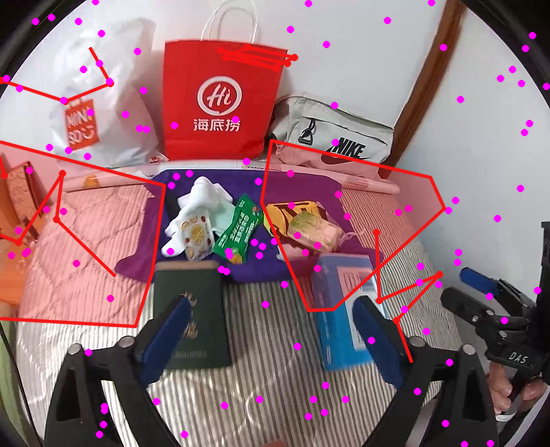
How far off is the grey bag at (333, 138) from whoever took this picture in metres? 0.436
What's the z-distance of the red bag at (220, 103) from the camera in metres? 0.342
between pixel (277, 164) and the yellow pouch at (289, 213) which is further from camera pixel (277, 164)
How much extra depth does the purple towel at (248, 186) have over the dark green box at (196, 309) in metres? 0.202
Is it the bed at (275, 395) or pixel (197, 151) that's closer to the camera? bed at (275, 395)
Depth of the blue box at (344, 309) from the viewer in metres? 0.242
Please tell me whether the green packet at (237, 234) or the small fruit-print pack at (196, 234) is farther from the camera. green packet
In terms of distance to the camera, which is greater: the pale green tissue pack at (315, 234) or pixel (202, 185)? pale green tissue pack at (315, 234)
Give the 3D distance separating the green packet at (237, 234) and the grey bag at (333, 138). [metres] 0.322
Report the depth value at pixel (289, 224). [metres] 0.331
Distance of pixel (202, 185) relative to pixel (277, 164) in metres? 0.212
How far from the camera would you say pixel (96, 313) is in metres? 0.206
